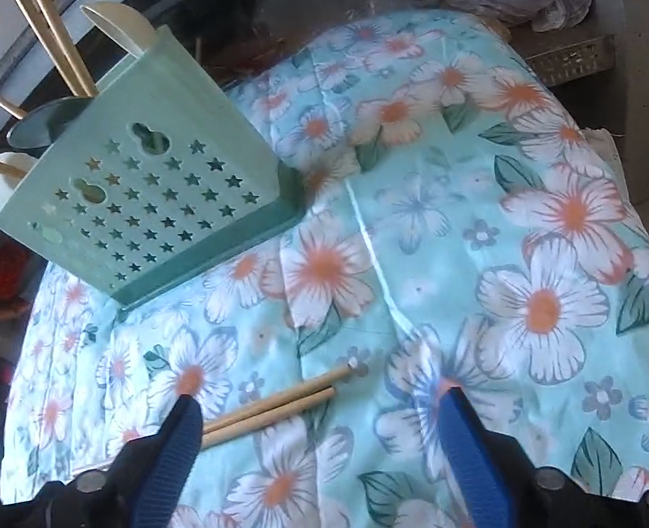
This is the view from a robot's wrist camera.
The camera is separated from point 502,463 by 7.5 centimeters.
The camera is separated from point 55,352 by 33.6 centimeters.
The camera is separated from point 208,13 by 65.6 centimeters.
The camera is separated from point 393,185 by 23.6 centimeters.
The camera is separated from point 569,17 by 41.3 centimeters.
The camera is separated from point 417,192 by 22.7 centimeters.
